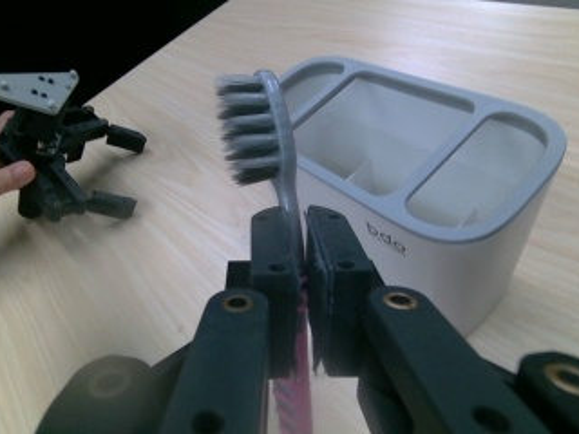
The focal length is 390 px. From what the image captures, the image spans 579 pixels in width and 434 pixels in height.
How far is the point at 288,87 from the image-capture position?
0.241m

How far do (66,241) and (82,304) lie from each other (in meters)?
0.088

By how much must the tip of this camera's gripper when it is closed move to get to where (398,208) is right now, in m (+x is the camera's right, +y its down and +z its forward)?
(0.043, -0.010, 0.046)

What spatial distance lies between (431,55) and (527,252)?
0.764ft

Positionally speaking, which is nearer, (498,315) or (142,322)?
(498,315)

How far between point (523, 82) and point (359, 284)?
1.136 feet

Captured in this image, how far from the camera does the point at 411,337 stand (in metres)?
0.062

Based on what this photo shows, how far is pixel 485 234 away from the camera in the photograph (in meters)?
0.143

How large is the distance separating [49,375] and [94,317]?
0.051 meters

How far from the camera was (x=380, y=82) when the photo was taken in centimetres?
21.9

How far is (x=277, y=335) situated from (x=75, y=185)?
316mm

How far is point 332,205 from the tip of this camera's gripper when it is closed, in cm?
8.2

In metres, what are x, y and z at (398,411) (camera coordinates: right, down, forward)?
(0.018, 0.033, 0.068)

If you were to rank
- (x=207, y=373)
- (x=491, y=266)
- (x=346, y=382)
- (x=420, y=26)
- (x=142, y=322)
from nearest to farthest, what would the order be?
(x=207, y=373), (x=491, y=266), (x=346, y=382), (x=142, y=322), (x=420, y=26)

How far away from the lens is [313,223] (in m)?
0.099

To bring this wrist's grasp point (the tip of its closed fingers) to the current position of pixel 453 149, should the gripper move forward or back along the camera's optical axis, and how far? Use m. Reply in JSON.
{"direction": "forward", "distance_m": 0.057}

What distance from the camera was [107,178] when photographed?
1.368 feet

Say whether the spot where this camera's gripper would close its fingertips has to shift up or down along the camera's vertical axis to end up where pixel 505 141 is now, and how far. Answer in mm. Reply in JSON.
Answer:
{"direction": "up", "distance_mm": 41}

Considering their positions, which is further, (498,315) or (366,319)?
(498,315)

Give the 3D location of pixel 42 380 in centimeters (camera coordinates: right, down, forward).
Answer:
(-18.6, 12.3, 28.0)

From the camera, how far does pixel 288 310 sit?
0.261 feet

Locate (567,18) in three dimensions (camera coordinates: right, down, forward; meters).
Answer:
(0.254, -0.182, 0.379)

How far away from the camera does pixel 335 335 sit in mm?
81

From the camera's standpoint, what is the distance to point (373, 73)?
218mm

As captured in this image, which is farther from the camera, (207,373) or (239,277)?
(239,277)

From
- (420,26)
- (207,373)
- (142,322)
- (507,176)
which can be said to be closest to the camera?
(207,373)

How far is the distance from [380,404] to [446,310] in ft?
0.450
